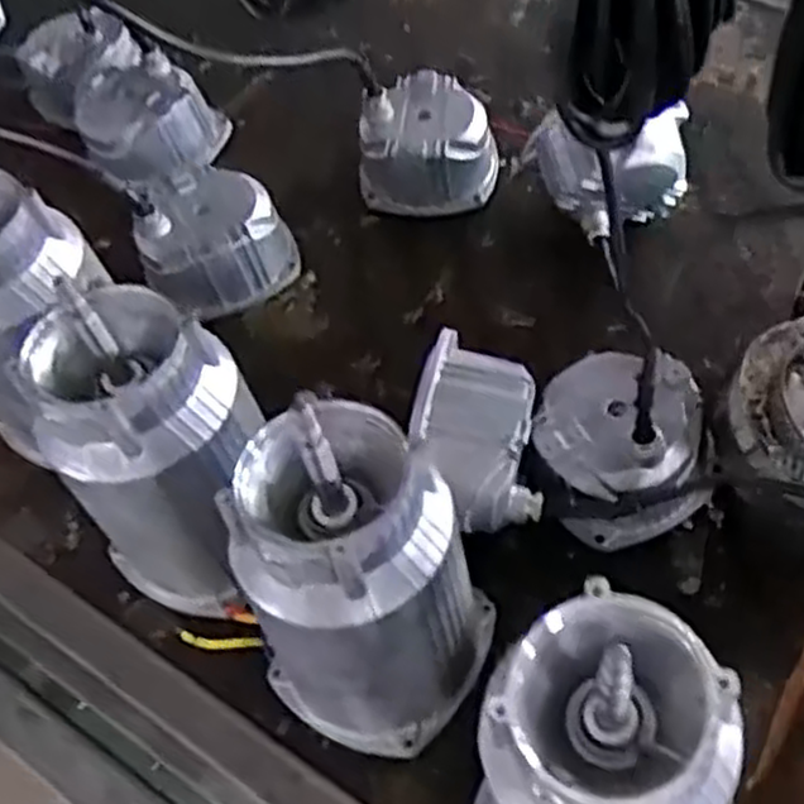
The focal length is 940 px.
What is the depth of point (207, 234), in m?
0.807
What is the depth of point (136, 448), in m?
0.547
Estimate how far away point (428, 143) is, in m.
0.862
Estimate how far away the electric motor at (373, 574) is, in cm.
54.6
